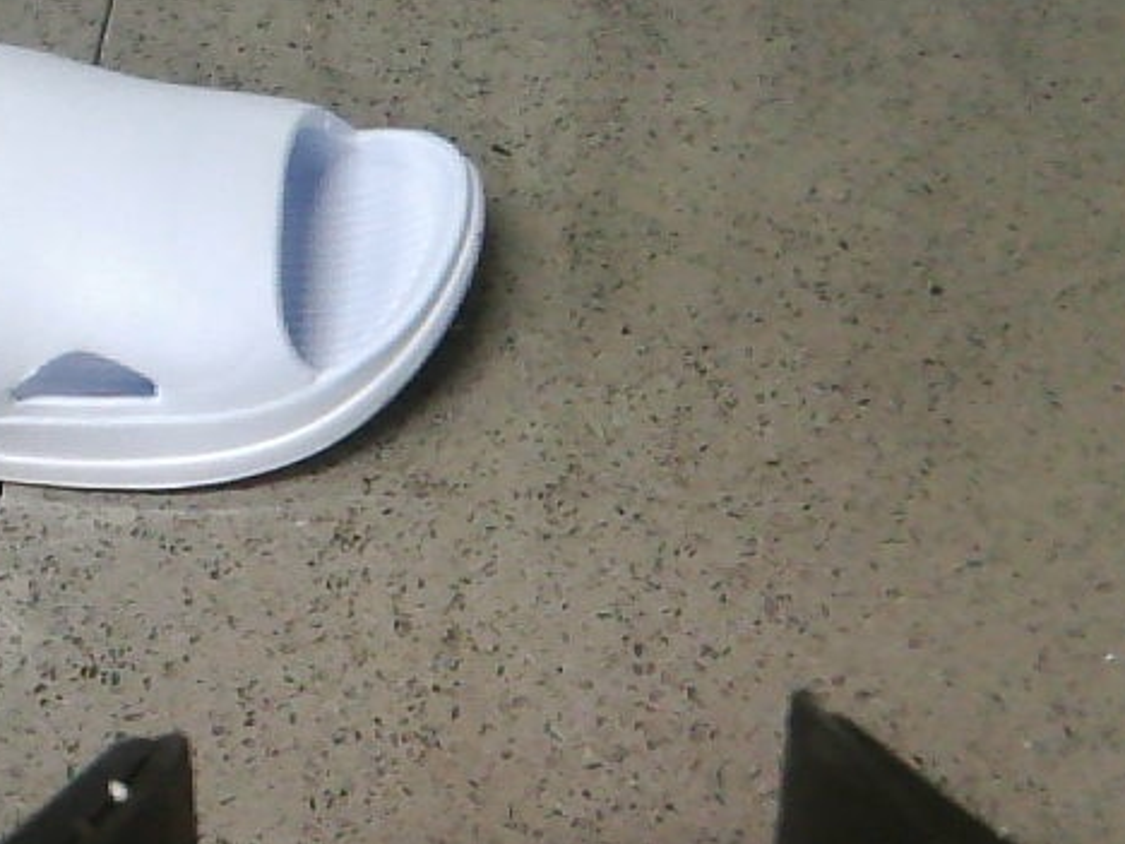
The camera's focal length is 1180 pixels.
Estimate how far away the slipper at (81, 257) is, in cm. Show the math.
Physical size ≈ 9.9 cm
Endpoints: (56, 483), (103, 70)
Size in pixels = √((103 - 56)² + (483 - 70)²) = 416 px
Distance from the camera = focal length × physical size / size in pixels = 1180 × 9.9 / 416 = 28.1 cm
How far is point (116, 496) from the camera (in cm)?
28.7
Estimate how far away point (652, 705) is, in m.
0.255
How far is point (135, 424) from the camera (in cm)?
27.0
